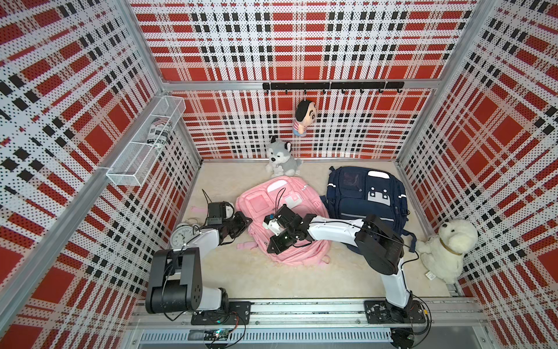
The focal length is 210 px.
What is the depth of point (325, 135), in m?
1.180
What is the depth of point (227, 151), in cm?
124.9
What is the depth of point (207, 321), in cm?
73.2
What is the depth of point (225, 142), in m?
1.198
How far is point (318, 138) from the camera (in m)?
1.200
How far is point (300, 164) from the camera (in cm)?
117.5
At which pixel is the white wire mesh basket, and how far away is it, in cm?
(132, 166), 70.0 cm
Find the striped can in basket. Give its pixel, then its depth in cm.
(158, 133), 75.0 cm
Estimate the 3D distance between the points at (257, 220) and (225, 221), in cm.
15.6
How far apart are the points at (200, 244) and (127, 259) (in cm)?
40.1
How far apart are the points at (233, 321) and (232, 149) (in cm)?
84.8
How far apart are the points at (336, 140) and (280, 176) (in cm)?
39.1
